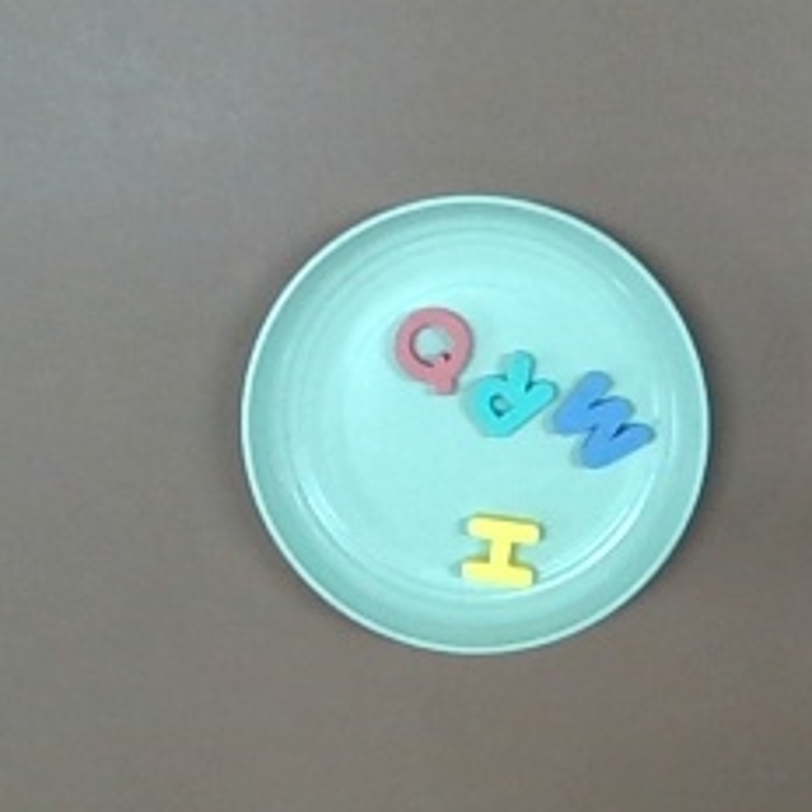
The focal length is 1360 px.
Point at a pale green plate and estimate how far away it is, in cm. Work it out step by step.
Position in the image: (358, 474)
Opposite edges: (243, 425), (712, 425)
Apparent size = 712 - 243 = 469 px
Physical size ≈ 20.1 cm
Depth = focal length * physical size / apparent size = 1360 * 20.1 / 469 = 58.3 cm
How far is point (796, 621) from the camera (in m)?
0.628
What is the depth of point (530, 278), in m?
0.592
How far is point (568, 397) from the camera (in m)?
0.599
